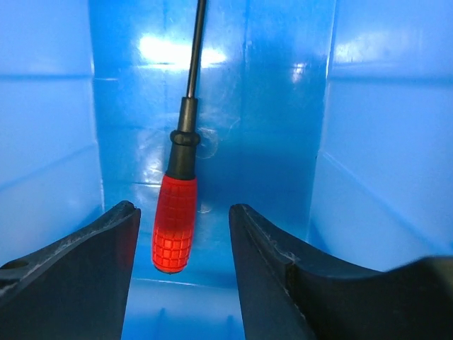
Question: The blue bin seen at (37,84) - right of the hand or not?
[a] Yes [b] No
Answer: [b]

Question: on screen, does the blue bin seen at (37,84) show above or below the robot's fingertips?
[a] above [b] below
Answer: [a]

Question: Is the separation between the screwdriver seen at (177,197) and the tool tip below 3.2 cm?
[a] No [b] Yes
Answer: [b]

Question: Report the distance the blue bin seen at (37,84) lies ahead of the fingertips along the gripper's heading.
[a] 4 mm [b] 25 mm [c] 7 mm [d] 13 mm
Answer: [b]

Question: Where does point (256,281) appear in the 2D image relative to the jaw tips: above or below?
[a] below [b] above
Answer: [a]

